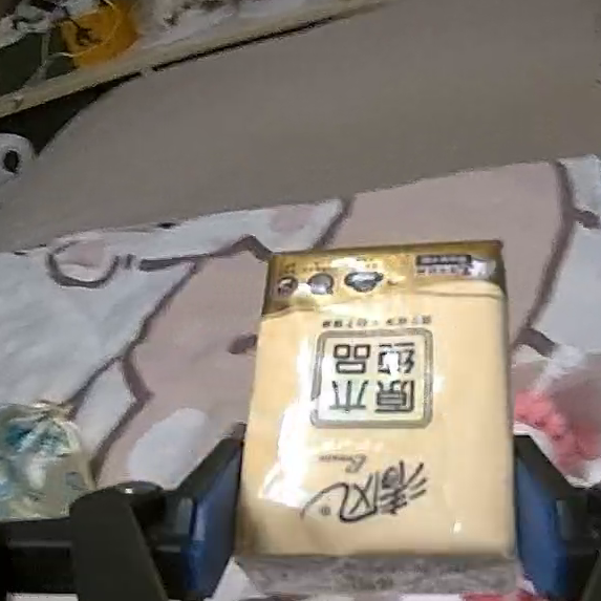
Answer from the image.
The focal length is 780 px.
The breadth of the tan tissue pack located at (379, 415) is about five centimetres.
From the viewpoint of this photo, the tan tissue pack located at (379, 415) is thirteen centimetres away.
